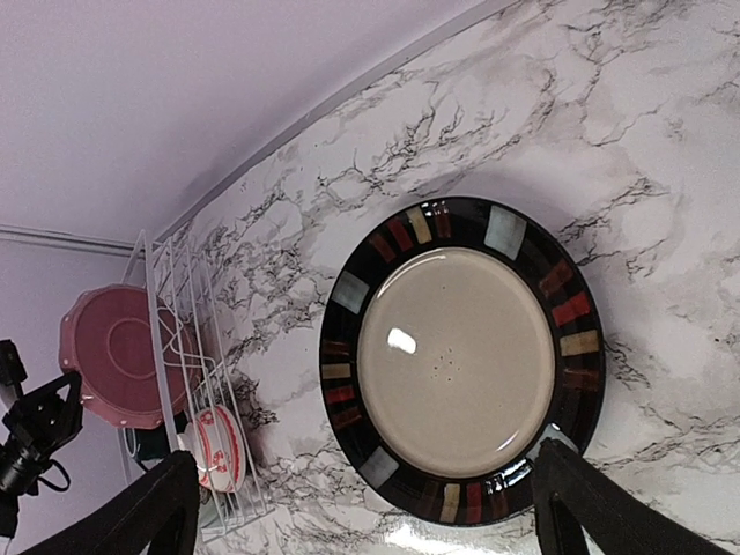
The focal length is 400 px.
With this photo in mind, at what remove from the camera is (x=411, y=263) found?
28.8 cm

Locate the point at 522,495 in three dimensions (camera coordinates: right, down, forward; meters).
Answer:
(0.095, 0.129, 0.196)

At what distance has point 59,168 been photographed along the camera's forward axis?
0.487 meters

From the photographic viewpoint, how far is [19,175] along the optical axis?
0.475m

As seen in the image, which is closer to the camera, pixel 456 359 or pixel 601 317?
pixel 601 317

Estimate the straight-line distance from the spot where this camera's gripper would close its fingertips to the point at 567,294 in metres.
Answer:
0.157

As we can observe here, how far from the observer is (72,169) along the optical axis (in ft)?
1.628

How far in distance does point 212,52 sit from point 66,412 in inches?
16.16

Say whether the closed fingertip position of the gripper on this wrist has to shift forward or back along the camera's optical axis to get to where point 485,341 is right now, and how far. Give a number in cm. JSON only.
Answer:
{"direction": "forward", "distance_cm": 15.0}

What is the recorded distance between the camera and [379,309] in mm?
306

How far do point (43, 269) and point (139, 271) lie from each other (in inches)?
9.93

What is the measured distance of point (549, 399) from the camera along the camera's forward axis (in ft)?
0.669

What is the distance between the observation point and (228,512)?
1.562ft

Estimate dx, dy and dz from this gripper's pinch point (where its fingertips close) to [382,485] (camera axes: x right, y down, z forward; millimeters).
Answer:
(14, 106, 175)

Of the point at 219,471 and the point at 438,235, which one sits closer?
the point at 438,235

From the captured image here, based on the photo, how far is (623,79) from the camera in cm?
19.5

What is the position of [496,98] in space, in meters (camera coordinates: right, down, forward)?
(0.100, -0.129, 0.263)

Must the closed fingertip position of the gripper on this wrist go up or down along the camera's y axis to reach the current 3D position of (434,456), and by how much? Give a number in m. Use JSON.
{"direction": "down", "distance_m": 0.076}

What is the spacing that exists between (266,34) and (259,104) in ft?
0.376

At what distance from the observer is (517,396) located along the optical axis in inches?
8.78

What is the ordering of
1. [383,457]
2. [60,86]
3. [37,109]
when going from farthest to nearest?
[37,109] > [60,86] > [383,457]

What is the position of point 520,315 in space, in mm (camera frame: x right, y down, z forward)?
(97, 24, 227)

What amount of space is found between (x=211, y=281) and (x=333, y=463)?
0.337 metres

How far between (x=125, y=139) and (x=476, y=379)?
51.2cm

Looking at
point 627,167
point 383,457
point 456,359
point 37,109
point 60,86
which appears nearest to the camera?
point 627,167

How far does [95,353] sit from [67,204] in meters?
0.412

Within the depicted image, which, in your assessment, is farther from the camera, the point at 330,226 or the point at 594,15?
the point at 330,226
